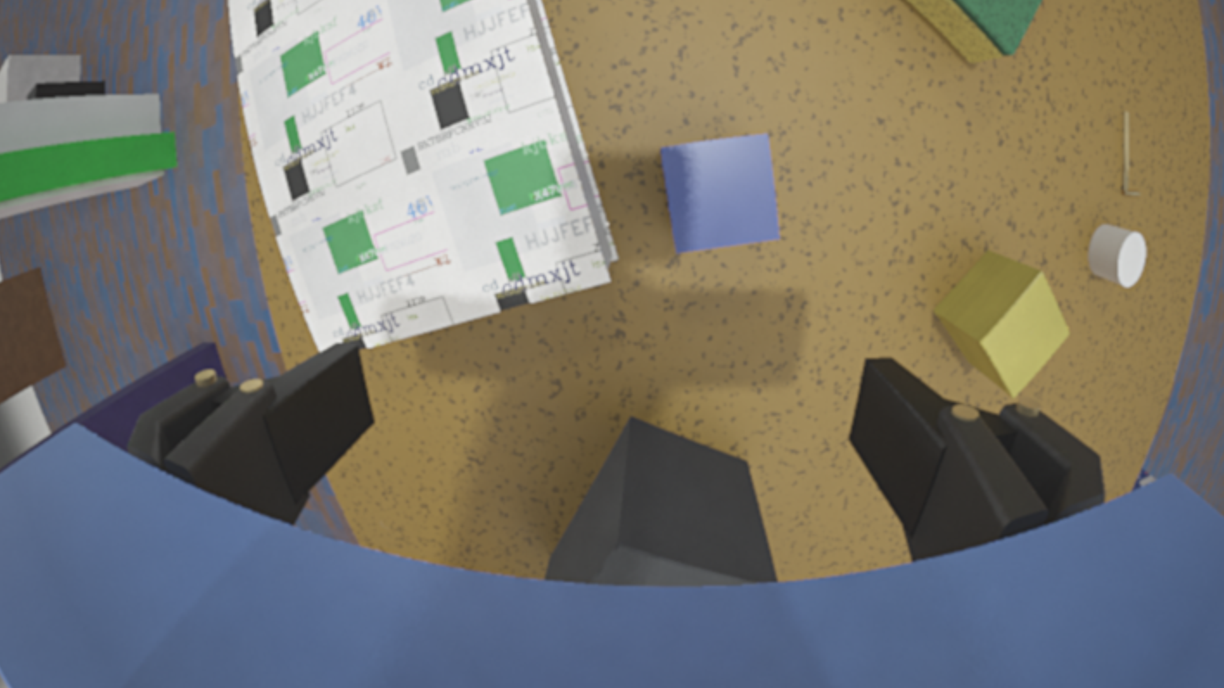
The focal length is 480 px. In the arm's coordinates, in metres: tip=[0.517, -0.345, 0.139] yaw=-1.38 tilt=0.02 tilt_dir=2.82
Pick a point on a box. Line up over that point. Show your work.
Box: pixel (666, 517)
Going straight down, the gripper lands at: (629, 270)
Error right in the picture ≈ 0.017 m
Error up in the picture ≈ -0.076 m
Picture right, in the arm's axes = (cos(yaw), sin(yaw)) = (cos(-1.38), sin(-1.38)) = (0.190, -0.982)
Picture up, in the arm's axes = (-sin(yaw), cos(yaw)) = (0.982, 0.190)
Move = error right × picture right + error up × picture up = 0.017 × (0.190, -0.982) + (-0.076) × (0.982, 0.190) = (-0.071, -0.031) m
Target = tip + move = (0.517, -0.345) + (-0.071, -0.031) = (0.446, -0.376) m
Length of the move = √((-0.071)² + (-0.031)²) = 0.077 m
Lined up to begin with (within 0.02 m)? 0.077 ≥ 0.02, so no
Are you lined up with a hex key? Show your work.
Hex key: pixel (1126, 159)
Going straight down, the gripper lands at: (629, 270)
Error right in the picture ≈ 0.283 m
Error up in the picture ≈ 0.075 m
Picture right, in the arm's axes = (cos(yaw), sin(yaw)) = (cos(-1.38), sin(-1.38)) = (0.190, -0.982)
Picture up, in the arm's axes = (-sin(yaw), cos(yaw)) = (0.982, 0.190)
Move = error right × picture right + error up × picture up = 0.283 × (0.190, -0.982) + 0.075 × (0.982, 0.190) = (0.127, -0.264) m
Target = tip + move = (0.517, -0.345) + (0.127, -0.264) = (0.644, -0.609) m
Length of the move = √(0.127² + (-0.264)²) = 0.293 m
Lined up (within 0.02 m)? 0.293 ≥ 0.02, so no
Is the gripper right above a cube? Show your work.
Cube: pixel (720, 192)
Going straight down, the gripper lands at: (629, 270)
Error right in the picture ≈ 0.032 m
Error up in the picture ≈ 0.037 m
Picture right, in the arm's axes = (cos(yaw), sin(yaw)) = (cos(-1.38), sin(-1.38)) = (0.190, -0.982)
Picture up, in the arm's axes = (-sin(yaw), cos(yaw)) = (0.982, 0.190)
Move = error right × picture right + error up × picture up = 0.032 × (0.190, -0.982) + 0.037 × (0.982, 0.190) = (0.042, -0.024) m
Target = tip + move = (0.517, -0.345) + (0.042, -0.024) = (0.559, -0.369) m
Length of the move = √(0.042² + (-0.024)²) = 0.048 m
Lined up (within 0.02 m)? 0.048 ≥ 0.02, so no
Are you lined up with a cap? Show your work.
Cap: pixel (1117, 254)
Going straight down, the gripper lands at: (629, 270)
Error right in the picture ≈ 0.257 m
Error up in the picture ≈ 0.022 m
Picture right, in the arm's axes = (cos(yaw), sin(yaw)) = (cos(-1.38), sin(-1.38)) = (0.190, -0.982)
Picture up, in the arm's axes = (-sin(yaw), cos(yaw)) = (0.982, 0.190)
Move = error right × picture right + error up × picture up = 0.257 × (0.190, -0.982) + 0.022 × (0.982, 0.190) = (0.070, -0.248) m
Target = tip + move = (0.517, -0.345) + (0.070, -0.248) = (0.587, -0.593) m
Length of the move = √(0.070² + (-0.248)²) = 0.258 m
Lined up (within 0.02 m)? 0.258 ≥ 0.02, so no
